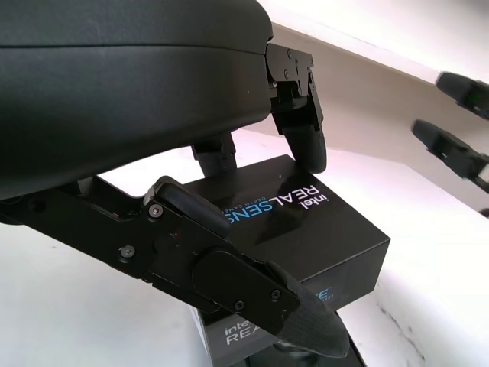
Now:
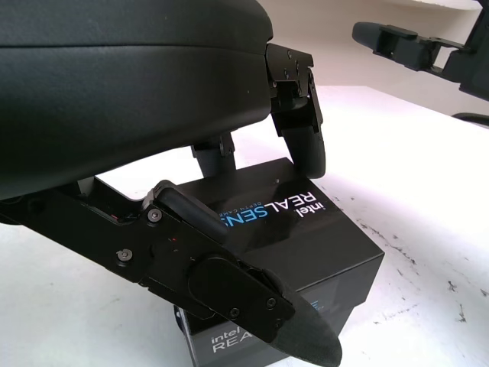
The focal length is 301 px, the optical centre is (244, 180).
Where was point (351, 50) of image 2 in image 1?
[392, 132]
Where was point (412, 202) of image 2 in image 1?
[425, 291]
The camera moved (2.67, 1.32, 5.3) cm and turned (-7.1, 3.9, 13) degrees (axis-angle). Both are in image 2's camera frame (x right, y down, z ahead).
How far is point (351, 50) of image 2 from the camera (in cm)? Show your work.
Same point in image 1: (392, 132)
Lens distortion: small
Without the rotation = (392, 132) rotated by (7.1, -3.9, -13) degrees = (353, 65)
Parallax in y = 65 - 50 = 15 px
Pixels from centre = 65 - 180 = -115 px
Depth = (focal length * move down - pixels from centre * move ahead) / parallax = (301 * 1.32 - (-115) * 5.3) / 15 = (397.32 - (-609.5)) / 15 = 1006.82 / 15 = 67.1 cm
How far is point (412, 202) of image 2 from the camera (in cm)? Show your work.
Same point in image 1: (425, 291)
Lens distortion: small
Without the rotation = (425, 291) rotated by (7.1, -3.9, -13) degrees = (408, 209)
Parallax in y = 209 - 202 = 7 px, too small to triangulate
Depth ~ 31.3 cm
